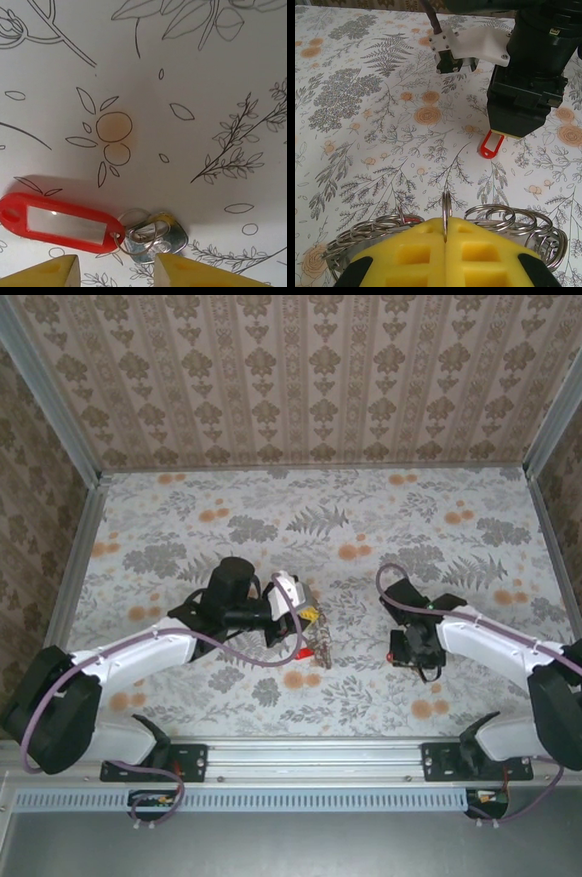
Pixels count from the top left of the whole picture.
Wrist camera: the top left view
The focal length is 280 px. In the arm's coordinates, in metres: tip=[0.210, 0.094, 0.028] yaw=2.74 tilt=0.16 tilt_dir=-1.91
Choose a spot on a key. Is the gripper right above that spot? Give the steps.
Key: pixel (62, 223)
Where the gripper would land: (117, 239)
Gap right in the picture: about -0.021 m
Gap up in the picture: about 0.006 m
Picture right, in the arm's axes = (cos(yaw), sin(yaw)) = (cos(2.74), sin(2.74)) = (-0.920, 0.391)
Picture up, in the arm's axes = (-sin(yaw), cos(yaw)) = (-0.391, -0.920)
Move = gap right * picture right + gap up * picture up = -0.021 * (-0.920, 0.391) + 0.006 * (-0.391, -0.920) = (0.017, -0.014) m
Goal = tip + move = (0.210, 0.094) + (0.017, -0.014) = (0.227, 0.080) m
Distance to move = sqrt(0.017^2 + (-0.014)^2) = 0.022 m
Lined up (within 0.02 m)? 0.022 >= 0.02, so no
